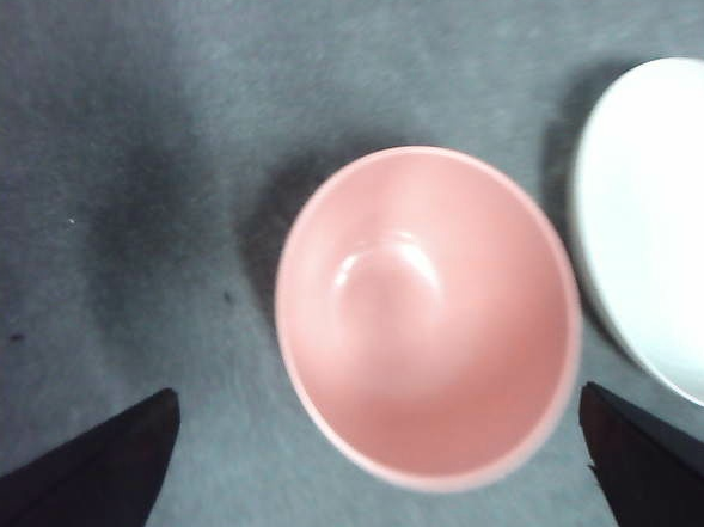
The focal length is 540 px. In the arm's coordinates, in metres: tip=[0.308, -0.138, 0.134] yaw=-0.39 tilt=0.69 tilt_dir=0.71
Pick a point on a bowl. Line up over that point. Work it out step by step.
Bowl: pixel (427, 317)
Going straight down, the gripper lands at: (321, 403)
Gap right in the picture: about 0.059 m
Gap up in the picture: about 0.037 m
Picture right, in the arm's axes = (cos(yaw), sin(yaw)) = (cos(-0.39), sin(-0.39)) = (0.925, -0.380)
Picture up, in the arm's axes = (-sin(yaw), cos(yaw)) = (0.380, 0.925)
Move = gap right * picture right + gap up * picture up = 0.059 * (0.925, -0.380) + 0.037 * (0.380, 0.925) = (0.069, 0.012) m
New position = tip + move = (0.308, -0.138) + (0.069, 0.012) = (0.377, -0.126) m
Distance to move = sqrt(0.069^2 + 0.012^2) = 0.070 m
Lined up to begin with (within 0.02 m)? 0.070 >= 0.02, so no
